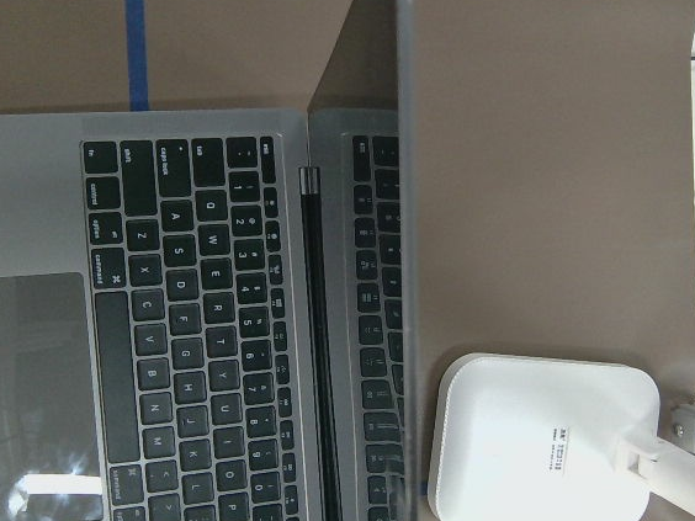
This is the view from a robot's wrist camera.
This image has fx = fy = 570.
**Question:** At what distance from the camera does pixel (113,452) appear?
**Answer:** 32.0 cm.

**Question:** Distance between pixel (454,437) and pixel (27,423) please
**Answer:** 25.0 cm.

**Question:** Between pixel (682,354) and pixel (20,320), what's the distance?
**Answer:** 44.7 cm.

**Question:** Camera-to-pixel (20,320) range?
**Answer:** 30.9 cm.

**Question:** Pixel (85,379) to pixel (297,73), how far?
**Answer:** 21.5 cm.

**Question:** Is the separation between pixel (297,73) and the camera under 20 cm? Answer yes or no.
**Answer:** No.

